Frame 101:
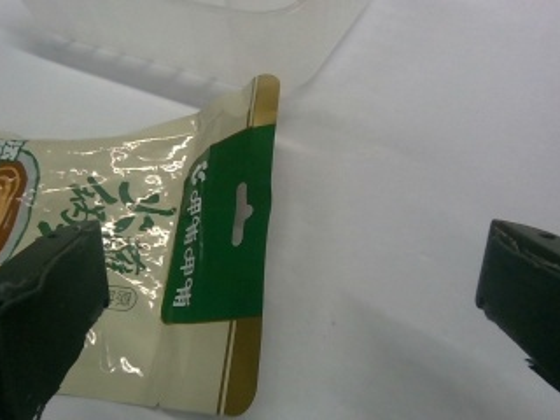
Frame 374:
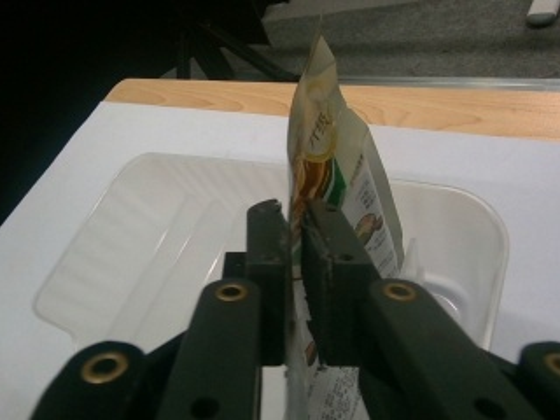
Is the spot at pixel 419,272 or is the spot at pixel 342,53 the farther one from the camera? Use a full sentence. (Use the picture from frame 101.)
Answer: Looking at the spot at pixel 419,272 and the spot at pixel 342,53, the one further back is the spot at pixel 342,53.
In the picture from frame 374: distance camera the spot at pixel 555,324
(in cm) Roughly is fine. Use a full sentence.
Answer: The distance from the camera to the spot at pixel 555,324 is 20 cm.
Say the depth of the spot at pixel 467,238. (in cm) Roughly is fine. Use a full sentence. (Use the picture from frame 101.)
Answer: The spot at pixel 467,238 lies at roughly 15 cm from the camera.
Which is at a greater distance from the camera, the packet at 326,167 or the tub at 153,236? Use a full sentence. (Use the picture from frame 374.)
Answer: For the packet at 326,167 versus the tub at 153,236, the deeper object is the tub.
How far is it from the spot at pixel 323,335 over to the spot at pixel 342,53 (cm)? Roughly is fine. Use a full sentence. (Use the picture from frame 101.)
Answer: Taking depth into account, the spot at pixel 323,335 and the spot at pixel 342,53 are 16 cm apart.
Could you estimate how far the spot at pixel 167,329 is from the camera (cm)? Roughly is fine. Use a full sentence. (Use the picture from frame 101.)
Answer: The distance from the camera to the spot at pixel 167,329 is 14 cm.
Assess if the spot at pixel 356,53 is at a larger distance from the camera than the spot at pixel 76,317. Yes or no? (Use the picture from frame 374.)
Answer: yes
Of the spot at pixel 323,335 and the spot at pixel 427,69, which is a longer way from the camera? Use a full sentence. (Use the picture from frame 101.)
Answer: Of the spot at pixel 323,335 and the spot at pixel 427,69, the more distant from the viewpoint is the spot at pixel 427,69.
